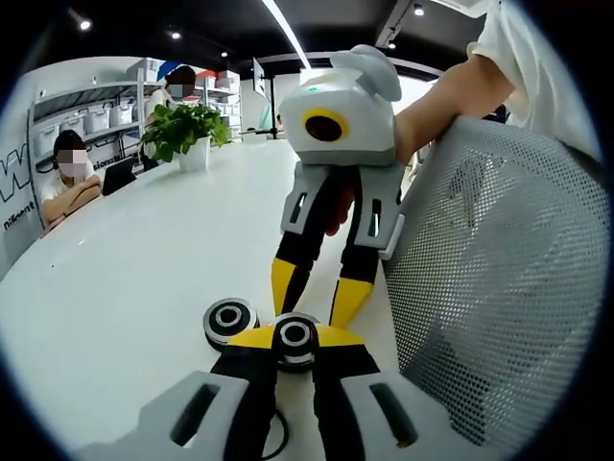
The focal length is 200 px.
Which is nearer to the camera, would you say: the spot at (x=318, y=100) or the spot at (x=187, y=230)?
The spot at (x=318, y=100)
depth of the spot at (x=236, y=74)
[centimetres]
Approx. 370.2cm
What's the depth to the spot at (x=411, y=317) (centimetres)?
Approx. 15.3cm
Please determine whether the spot at (x=231, y=254) is closer to the camera than the spot at (x=413, y=248).
No
Estimate the true distance between the spot at (x=131, y=185) and the spot at (x=318, y=100). [centimetres]
Approx. 93.8cm
Give the depth of the spot at (x=131, y=185) relative to the camera. [centimetres]
Approx. 64.0cm
